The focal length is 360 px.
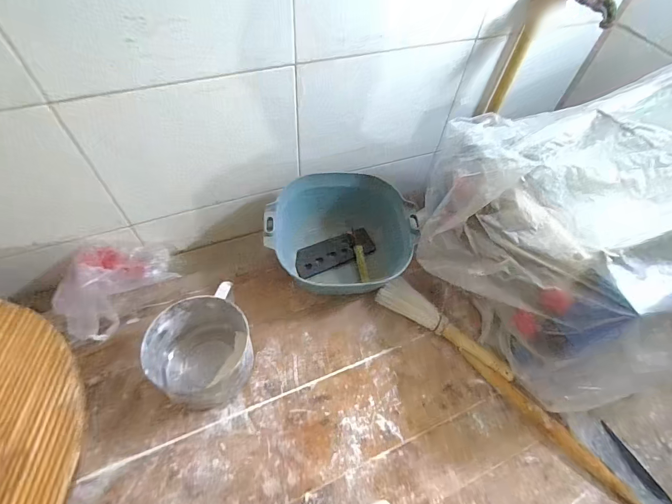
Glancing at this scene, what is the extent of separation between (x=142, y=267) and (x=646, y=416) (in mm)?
896

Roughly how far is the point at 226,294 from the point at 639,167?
607 mm

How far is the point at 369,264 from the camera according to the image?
0.708 m

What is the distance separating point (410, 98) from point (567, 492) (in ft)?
2.297

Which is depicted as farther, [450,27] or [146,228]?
[146,228]

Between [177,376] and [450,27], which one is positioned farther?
[450,27]

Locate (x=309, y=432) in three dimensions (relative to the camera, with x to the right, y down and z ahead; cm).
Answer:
(-3.9, 26.3, 52.0)

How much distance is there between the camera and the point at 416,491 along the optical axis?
19.30 inches

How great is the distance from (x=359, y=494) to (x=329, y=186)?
50.1cm

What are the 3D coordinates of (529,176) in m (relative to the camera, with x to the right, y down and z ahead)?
(0.278, -0.108, 0.511)

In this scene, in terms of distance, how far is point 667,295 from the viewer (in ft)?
1.314

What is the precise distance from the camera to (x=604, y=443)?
0.530 metres

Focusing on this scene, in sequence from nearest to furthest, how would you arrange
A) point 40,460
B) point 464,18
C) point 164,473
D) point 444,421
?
point 40,460 → point 164,473 → point 444,421 → point 464,18

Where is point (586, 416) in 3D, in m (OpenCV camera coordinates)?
(0.387, 0.254, 0.551)

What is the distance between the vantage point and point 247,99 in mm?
570

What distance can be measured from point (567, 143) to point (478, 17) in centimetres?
27.0

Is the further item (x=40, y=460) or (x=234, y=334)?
(x=234, y=334)

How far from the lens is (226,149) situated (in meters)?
0.629

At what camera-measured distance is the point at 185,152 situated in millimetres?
619

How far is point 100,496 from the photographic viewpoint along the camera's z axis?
459 millimetres

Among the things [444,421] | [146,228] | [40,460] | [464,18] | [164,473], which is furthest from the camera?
[146,228]

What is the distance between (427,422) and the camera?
1.773 ft

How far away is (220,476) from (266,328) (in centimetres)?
21.8
